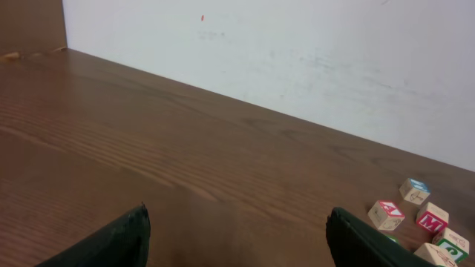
> Determine whether the cream airplane-pictured cube seen at x=387, y=216 is within 50 centimetres of the end-effector fingertips.
yes
